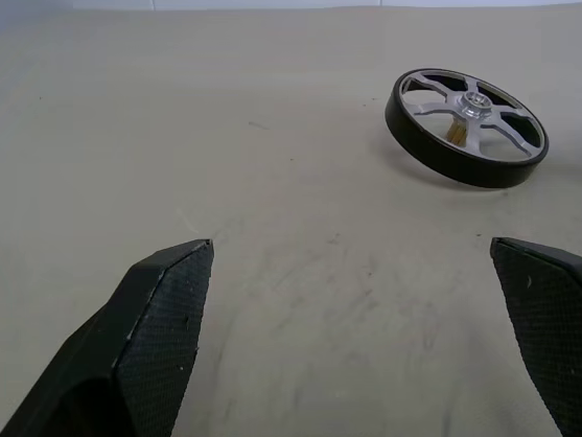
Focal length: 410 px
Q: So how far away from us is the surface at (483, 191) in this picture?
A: about 189 mm
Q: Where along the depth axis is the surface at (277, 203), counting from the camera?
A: about 184 mm
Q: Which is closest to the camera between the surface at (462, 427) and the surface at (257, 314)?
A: the surface at (462, 427)
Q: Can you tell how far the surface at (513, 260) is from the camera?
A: about 90 mm
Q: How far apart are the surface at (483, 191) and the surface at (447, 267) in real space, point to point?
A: about 61 mm
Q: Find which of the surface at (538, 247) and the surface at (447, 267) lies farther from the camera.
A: the surface at (447, 267)
